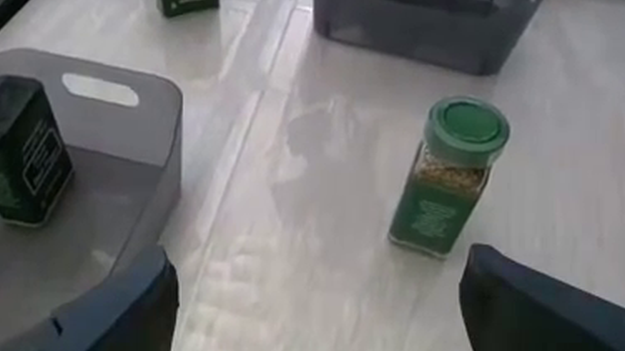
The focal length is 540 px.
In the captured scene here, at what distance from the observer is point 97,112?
0.408 metres

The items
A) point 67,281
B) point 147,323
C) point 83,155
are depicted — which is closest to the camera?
point 147,323

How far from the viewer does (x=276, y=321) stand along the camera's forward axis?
13.71 inches

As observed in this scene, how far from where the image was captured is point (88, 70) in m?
0.384

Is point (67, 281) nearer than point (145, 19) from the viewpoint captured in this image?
Yes

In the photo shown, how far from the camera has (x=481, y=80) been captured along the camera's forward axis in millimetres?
554

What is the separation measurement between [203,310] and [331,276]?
0.090 m

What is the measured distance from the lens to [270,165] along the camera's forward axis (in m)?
0.432

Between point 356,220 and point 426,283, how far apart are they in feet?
0.222

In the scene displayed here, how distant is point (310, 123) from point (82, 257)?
214mm

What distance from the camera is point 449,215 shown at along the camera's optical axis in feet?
1.196

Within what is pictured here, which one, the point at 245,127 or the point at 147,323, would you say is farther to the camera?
the point at 245,127

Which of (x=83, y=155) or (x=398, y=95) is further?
(x=398, y=95)

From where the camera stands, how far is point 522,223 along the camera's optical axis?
1.417ft

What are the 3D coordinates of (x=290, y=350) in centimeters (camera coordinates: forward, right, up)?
(33.7, -1.5, -11.0)

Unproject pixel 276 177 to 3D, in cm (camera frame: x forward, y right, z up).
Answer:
(42.5, -2.9, -0.1)

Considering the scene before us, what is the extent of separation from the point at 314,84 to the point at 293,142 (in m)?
0.081

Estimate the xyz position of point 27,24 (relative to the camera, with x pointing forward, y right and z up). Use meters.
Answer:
(0.532, -0.295, 0.157)

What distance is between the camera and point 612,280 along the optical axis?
1.303 ft

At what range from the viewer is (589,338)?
7.1 centimetres

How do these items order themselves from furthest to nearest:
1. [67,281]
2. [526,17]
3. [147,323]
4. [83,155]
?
[526,17] > [83,155] > [67,281] > [147,323]

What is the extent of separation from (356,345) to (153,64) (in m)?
0.322

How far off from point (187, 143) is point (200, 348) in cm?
17.6
